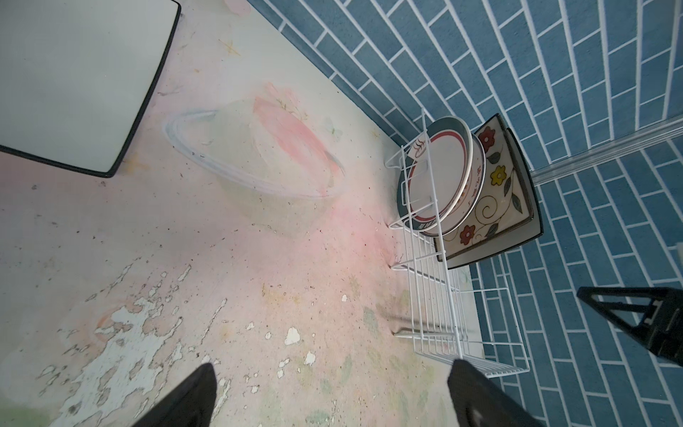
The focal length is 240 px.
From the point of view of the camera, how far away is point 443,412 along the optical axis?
0.443m

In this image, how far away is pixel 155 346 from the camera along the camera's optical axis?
19.7cm

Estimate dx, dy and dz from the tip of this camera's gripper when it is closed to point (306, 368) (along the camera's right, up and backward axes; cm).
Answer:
(-3.2, -10.4, -18.8)

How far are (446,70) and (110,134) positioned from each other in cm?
54.3

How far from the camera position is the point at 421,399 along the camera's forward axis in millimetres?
410

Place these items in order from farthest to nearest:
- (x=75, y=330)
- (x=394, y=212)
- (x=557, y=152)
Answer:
1. (x=557, y=152)
2. (x=394, y=212)
3. (x=75, y=330)

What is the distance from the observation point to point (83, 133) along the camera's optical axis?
20.1cm

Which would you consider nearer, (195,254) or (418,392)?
(195,254)

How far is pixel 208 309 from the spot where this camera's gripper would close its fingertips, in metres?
0.182

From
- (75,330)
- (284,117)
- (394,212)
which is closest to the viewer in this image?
(75,330)

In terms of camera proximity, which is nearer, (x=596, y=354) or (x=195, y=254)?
(x=195, y=254)

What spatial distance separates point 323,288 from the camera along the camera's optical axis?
331 mm

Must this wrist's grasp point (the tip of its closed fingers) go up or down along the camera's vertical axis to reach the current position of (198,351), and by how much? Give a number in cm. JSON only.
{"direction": "down", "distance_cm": 5.3}

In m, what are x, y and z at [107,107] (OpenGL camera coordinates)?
(-0.204, 0.103, -0.216)

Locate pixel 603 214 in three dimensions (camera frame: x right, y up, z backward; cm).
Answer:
(67.3, 3.4, -59.6)

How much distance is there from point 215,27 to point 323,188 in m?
0.247

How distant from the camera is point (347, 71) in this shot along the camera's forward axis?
48.7 cm

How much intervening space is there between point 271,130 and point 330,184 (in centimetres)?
11.8

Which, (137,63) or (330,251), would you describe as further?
(330,251)

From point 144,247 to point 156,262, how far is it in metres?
0.015

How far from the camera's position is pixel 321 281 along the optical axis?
331mm

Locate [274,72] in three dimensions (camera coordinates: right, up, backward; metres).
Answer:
(-0.093, 0.228, -0.373)

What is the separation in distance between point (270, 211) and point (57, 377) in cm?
21.2

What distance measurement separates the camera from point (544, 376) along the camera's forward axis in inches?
23.74

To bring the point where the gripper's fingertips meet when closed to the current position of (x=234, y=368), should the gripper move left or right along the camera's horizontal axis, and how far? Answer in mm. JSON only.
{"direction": "left", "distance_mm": 96}

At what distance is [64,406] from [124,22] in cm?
32.1

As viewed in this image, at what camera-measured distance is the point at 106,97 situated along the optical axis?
21.8 centimetres
